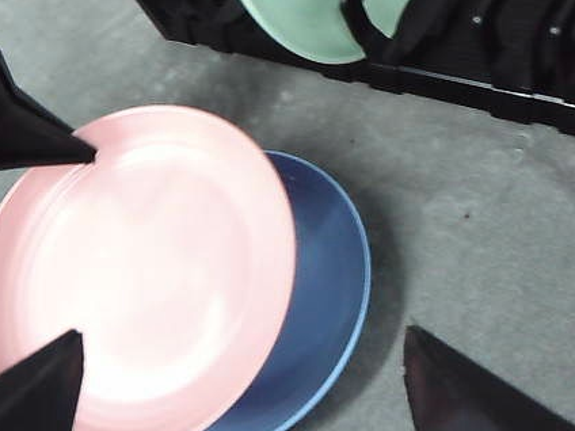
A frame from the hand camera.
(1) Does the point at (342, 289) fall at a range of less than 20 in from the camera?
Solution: yes
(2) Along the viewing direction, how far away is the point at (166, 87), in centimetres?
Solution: Depth: 52 cm.
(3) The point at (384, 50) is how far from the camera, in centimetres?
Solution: Approximately 41 cm.
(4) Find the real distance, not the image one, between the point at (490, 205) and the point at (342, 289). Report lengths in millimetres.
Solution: 98 mm
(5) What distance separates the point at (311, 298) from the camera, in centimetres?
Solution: Roughly 36 cm.
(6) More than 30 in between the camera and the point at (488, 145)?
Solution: no
